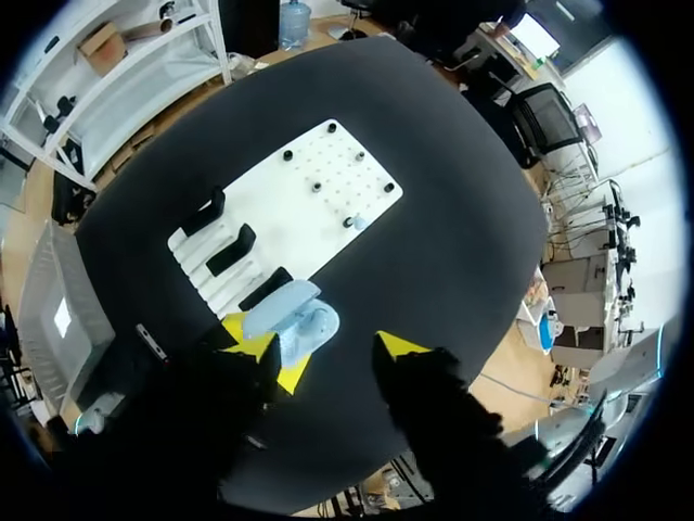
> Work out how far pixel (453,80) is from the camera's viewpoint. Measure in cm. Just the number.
141.1
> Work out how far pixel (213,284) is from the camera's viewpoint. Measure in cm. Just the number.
24.9
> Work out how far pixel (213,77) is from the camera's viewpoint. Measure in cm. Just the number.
103.3
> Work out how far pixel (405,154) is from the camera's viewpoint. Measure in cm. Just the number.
32.8
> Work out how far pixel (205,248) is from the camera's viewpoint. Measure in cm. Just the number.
25.2
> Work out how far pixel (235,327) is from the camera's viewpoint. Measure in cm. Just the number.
11.9
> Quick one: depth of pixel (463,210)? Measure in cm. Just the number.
33.7
